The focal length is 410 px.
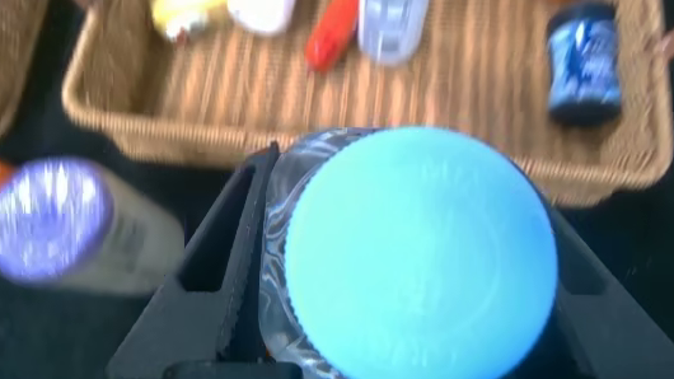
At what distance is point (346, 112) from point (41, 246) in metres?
0.22

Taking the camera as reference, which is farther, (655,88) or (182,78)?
(182,78)

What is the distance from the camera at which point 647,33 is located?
276 millimetres

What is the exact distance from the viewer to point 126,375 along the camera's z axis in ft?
0.21

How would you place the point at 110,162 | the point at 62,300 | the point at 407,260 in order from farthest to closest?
the point at 110,162, the point at 62,300, the point at 407,260

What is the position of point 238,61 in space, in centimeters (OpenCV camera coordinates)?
(-8.4, -11.0, 35.4)

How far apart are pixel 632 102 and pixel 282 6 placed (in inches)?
10.49

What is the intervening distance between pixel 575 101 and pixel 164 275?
318mm

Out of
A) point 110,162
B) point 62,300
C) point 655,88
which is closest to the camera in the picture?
point 655,88

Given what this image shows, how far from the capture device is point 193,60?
357mm

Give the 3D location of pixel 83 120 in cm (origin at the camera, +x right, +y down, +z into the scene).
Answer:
(-17.0, -4.7, 27.7)

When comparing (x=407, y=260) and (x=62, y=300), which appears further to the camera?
(x=62, y=300)

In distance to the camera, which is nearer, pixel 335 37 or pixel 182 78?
pixel 335 37

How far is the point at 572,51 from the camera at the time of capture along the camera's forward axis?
29.5cm

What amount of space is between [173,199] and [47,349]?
13.7 cm

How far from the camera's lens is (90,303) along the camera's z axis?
1.014 feet

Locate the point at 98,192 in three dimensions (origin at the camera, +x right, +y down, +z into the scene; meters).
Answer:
(-0.123, 0.002, 0.215)

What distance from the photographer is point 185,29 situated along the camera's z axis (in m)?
0.34

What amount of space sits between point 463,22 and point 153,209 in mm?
291

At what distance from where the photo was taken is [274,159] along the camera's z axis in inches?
4.34

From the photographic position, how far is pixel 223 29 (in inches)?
14.25

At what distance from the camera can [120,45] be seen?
1.055 ft

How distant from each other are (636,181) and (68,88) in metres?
0.38
